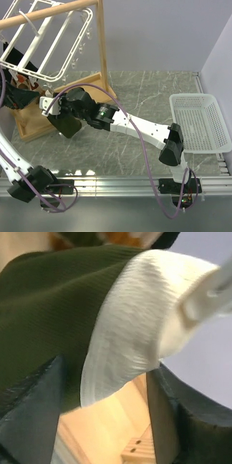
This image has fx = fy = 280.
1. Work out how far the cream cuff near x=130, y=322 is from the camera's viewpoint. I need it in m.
0.118 m
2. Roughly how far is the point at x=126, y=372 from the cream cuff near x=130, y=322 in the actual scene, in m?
0.022 m
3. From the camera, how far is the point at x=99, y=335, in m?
0.125 m
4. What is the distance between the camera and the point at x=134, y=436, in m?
0.590 m
